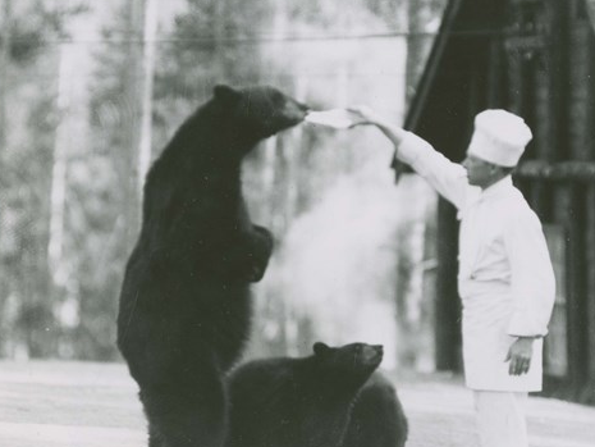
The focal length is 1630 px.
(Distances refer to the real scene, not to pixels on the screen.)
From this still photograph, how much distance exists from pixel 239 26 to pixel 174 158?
123ft

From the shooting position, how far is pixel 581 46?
70.9 feet

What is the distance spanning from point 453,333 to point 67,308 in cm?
3086

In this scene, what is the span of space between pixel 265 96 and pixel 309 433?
1.93 meters

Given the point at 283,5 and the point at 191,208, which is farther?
the point at 283,5

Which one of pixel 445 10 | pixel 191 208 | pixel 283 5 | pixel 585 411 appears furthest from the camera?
pixel 283 5

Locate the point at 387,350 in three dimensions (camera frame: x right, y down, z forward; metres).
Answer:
(2.85, 4.03, 51.93)

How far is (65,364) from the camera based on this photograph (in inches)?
995

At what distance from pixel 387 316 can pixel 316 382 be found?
44.9m

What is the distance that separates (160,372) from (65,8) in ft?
124

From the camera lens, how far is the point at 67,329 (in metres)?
54.2

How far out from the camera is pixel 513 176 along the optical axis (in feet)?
77.5

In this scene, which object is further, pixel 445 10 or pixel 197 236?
pixel 445 10

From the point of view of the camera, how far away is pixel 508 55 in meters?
23.4

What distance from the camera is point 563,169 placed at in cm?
2171

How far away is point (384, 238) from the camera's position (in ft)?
168

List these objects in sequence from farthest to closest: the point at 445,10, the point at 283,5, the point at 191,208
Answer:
the point at 283,5, the point at 445,10, the point at 191,208

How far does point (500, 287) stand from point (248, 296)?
172 centimetres

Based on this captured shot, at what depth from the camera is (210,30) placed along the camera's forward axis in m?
45.2

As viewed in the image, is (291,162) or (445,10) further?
(291,162)

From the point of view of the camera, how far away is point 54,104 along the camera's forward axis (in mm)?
52567

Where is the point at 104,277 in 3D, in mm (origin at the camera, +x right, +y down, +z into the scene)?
(-6358, 1768, 53838)

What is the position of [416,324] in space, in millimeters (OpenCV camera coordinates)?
(3777, 3208, 51811)
